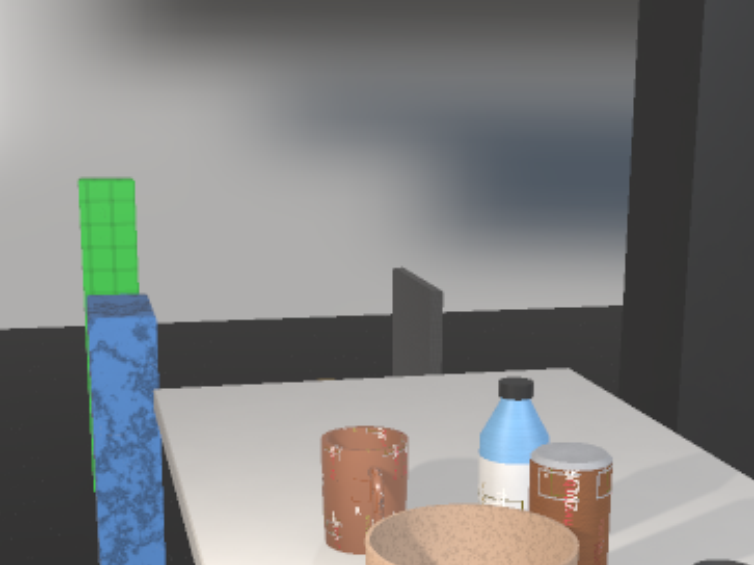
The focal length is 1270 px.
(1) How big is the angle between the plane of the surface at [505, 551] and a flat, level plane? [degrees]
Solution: 81°.
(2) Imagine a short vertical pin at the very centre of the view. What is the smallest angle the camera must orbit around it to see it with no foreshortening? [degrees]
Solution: 9°.
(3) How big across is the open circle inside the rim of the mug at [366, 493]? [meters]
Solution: 0.07 m.
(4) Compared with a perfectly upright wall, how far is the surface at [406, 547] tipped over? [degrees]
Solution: 7°.
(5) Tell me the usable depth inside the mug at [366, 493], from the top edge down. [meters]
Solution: 0.09 m.
